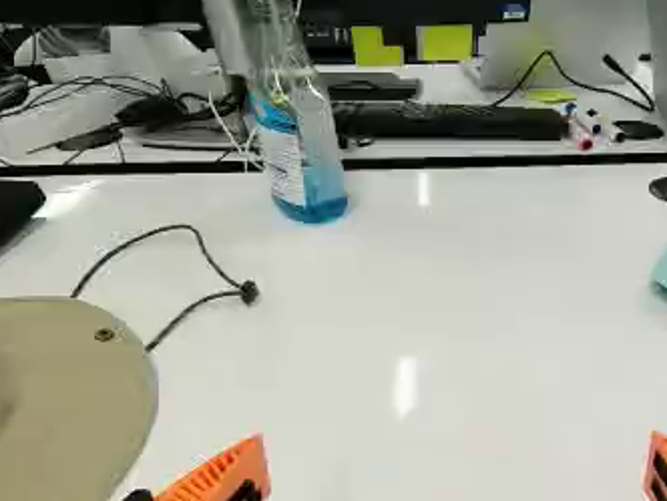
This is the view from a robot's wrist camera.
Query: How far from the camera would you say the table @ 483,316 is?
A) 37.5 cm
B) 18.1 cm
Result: A)
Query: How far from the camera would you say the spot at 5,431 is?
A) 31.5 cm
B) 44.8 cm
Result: A)
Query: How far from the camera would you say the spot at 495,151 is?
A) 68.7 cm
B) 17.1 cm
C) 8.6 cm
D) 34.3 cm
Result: A)
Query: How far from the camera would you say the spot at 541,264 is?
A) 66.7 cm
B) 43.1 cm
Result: B)
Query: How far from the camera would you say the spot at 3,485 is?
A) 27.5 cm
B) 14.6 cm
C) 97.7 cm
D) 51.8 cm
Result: A)
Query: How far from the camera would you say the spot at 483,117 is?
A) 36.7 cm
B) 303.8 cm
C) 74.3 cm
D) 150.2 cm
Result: C)
